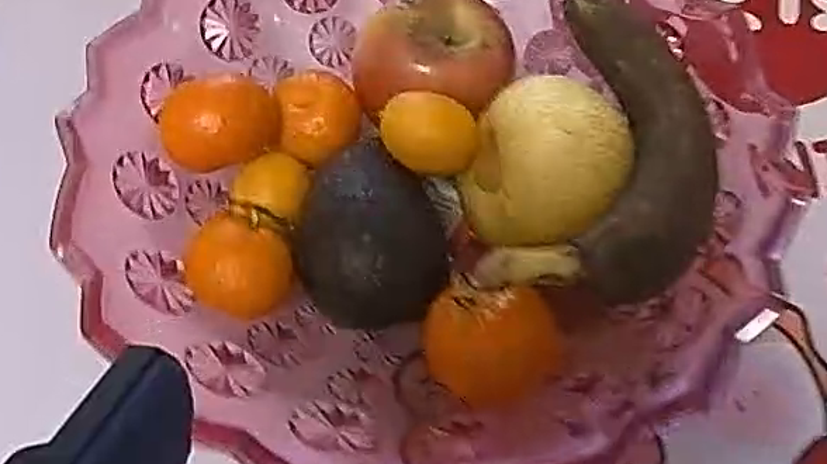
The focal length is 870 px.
False or true: the fruit bowl at (345, 419) is not larger than the large orange at (492, 342) in real life?
A: true
B: false
-> B
Measuring distance in pixels from the image's bottom edge, which of the large orange at (492, 342) or the red apple is farther?
A: the red apple
B: the large orange
-> A
If the photo is revealed on screen with an upward wipe, which of the large orange at (492, 342) or the red apple shows up first?
A: the large orange
B: the red apple
-> A
Suppose the large orange at (492, 342) gets the label 'smaller item' and the fruit bowl at (345, 419) gets 'larger item'. Is that labeling mistaken?
A: no
B: yes
-> A
